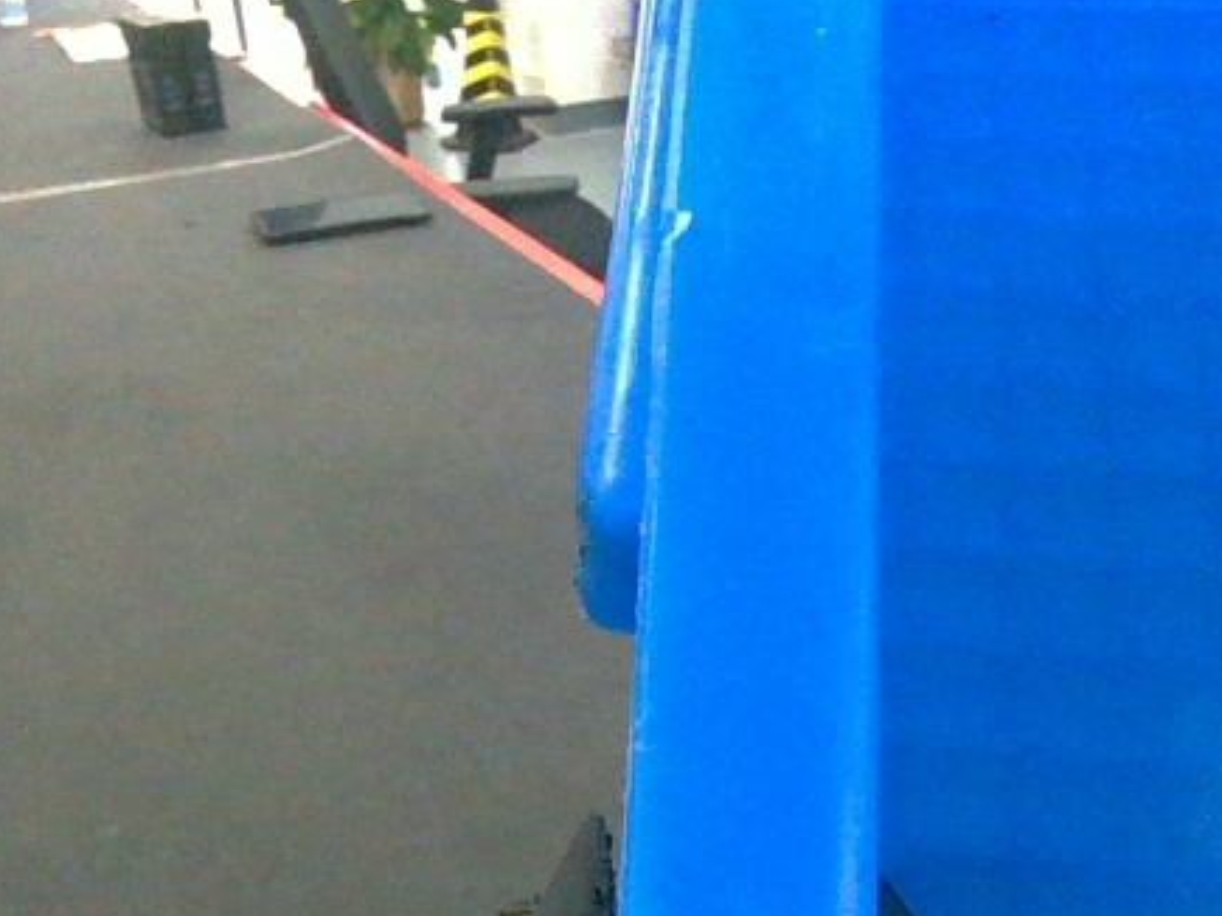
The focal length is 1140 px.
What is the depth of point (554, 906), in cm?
8.7
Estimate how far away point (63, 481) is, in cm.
74.9
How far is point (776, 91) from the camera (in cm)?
8.5
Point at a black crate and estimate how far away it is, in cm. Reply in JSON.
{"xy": [175, 77], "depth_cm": 140.5}
